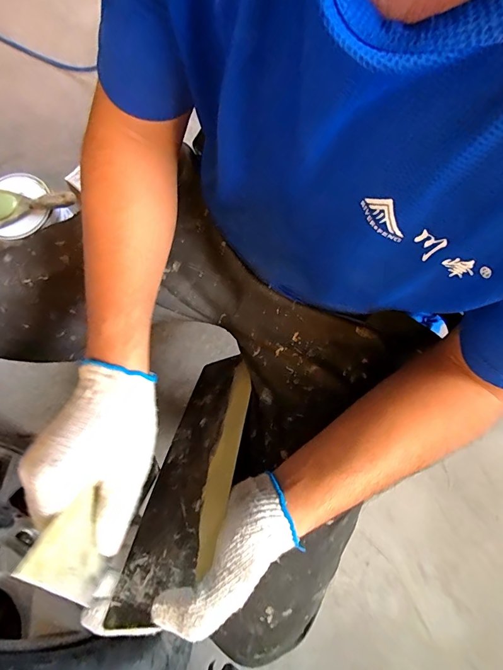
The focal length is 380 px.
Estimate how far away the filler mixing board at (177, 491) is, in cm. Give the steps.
Opposite edges: (241, 358), (142, 628)
Actual size ≈ 29.0 cm
Size in pixels = sqrt((241 - 142)^2 + (628 - 358)^2) = 288 px
Distance = focal length * actual size / size in pixels = 380 * 29.0 / 288 = 38.3 cm
